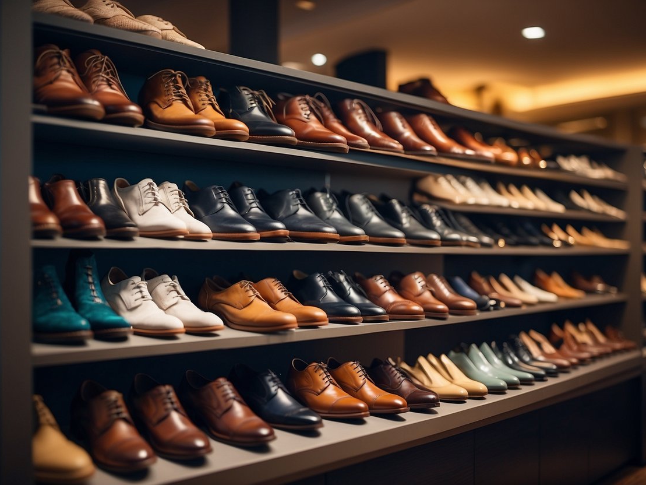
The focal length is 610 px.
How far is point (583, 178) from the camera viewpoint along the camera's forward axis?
145 inches

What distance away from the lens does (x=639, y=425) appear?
12.6 ft

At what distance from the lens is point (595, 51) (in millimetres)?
5756

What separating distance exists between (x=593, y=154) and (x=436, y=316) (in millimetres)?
2370

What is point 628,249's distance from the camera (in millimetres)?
4088

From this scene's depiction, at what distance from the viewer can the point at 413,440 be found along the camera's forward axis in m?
2.23

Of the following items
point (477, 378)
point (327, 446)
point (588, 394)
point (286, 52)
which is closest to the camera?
point (327, 446)

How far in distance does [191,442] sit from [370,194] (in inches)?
59.9

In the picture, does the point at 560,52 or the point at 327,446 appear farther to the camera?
the point at 560,52

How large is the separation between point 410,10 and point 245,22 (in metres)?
1.94

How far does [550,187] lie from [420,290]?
1.99 metres

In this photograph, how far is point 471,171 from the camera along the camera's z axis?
349 centimetres

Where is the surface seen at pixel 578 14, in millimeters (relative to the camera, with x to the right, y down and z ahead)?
(1998, -1781, 4814)

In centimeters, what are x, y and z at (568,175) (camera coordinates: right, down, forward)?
(145, -40, 363)

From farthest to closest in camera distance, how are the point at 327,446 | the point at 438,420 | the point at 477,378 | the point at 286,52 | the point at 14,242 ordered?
the point at 286,52, the point at 477,378, the point at 438,420, the point at 327,446, the point at 14,242

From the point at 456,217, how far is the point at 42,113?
2.05 meters

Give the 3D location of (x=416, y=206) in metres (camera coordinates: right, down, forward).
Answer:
(0.45, -0.17, 2.95)

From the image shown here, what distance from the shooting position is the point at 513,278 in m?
3.78

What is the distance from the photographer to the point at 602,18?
4.89 metres

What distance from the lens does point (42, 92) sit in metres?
1.70

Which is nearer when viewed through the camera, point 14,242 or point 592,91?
point 14,242

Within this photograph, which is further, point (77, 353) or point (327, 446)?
point (327, 446)

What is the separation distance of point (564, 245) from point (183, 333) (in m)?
2.61
